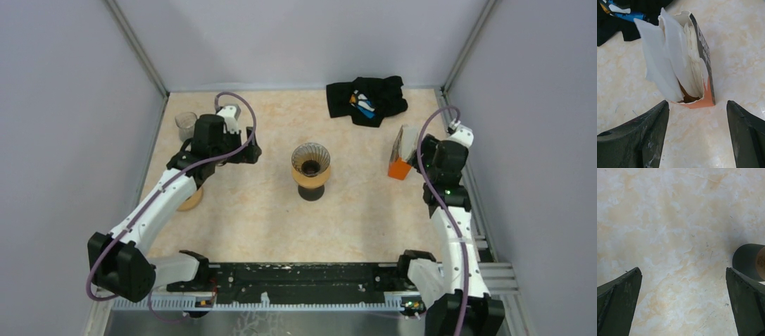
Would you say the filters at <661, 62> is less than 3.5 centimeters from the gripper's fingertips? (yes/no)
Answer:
no
